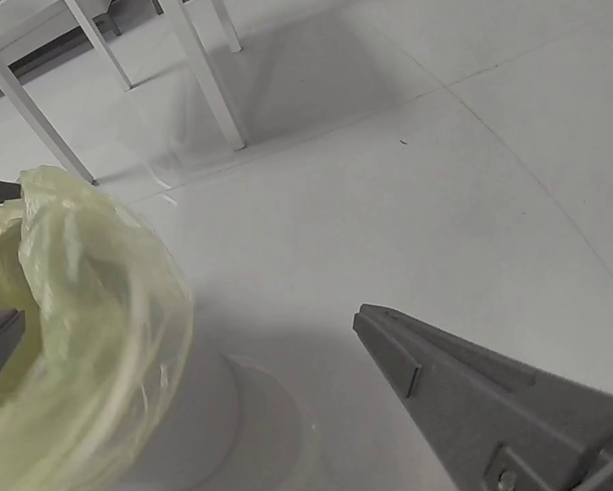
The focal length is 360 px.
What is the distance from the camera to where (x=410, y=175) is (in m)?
0.49

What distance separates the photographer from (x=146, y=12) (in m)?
1.18

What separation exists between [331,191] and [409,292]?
0.17m

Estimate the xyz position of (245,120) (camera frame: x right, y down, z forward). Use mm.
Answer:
(-108, -229, 630)

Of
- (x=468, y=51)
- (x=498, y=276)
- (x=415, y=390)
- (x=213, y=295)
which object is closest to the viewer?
(x=415, y=390)

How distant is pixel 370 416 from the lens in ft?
1.16

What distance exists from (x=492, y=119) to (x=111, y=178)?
67.7cm

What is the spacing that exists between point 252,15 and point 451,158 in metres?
0.76

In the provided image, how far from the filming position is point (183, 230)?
0.52 meters

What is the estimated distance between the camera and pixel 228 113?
0.53 metres

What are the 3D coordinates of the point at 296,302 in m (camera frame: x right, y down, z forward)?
(-0.011, 0.066, 0.432)

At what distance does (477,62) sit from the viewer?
57.2 centimetres

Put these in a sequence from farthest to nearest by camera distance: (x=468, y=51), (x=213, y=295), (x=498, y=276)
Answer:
(x=468, y=51), (x=213, y=295), (x=498, y=276)

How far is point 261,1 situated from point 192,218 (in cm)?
81.0

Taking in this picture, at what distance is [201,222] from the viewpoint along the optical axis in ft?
1.71

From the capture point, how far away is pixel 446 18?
2.165 ft

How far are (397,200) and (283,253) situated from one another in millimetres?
161

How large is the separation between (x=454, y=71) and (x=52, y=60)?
165.2cm

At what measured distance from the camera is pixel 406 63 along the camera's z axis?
61.4 cm

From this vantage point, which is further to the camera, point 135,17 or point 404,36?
point 135,17

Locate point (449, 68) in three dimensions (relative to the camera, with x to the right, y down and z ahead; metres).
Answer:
(0.268, -0.285, 0.582)

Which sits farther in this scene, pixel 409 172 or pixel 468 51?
pixel 468 51

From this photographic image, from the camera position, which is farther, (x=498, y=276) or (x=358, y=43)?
(x=358, y=43)
